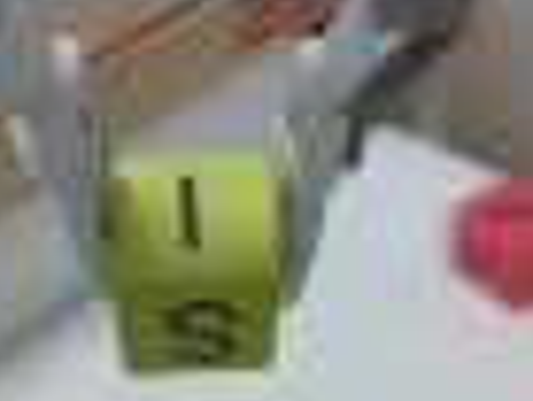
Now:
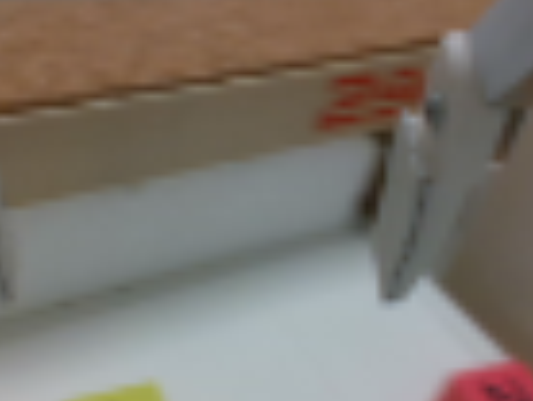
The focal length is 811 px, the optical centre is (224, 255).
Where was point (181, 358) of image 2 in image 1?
hidden
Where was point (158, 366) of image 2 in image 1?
hidden
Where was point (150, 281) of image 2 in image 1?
hidden
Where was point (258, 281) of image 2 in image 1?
hidden
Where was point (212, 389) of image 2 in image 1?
hidden
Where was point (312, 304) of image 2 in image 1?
hidden
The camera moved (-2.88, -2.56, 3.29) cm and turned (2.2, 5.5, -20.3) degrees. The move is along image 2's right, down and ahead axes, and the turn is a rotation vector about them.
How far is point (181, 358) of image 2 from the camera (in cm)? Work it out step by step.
Match in image 1: hidden, so can't triangulate
Depth: about 33.6 cm
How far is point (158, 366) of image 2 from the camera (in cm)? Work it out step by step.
Match in image 1: hidden, so can't triangulate
Depth: about 33.1 cm
